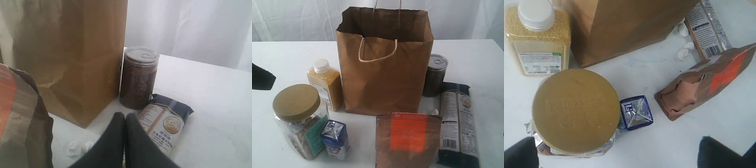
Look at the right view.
How far off are the gripper fingertips from the jar lid near (576, 109)?
a. 11.3 cm b. 23.1 cm c. 16.2 cm
a
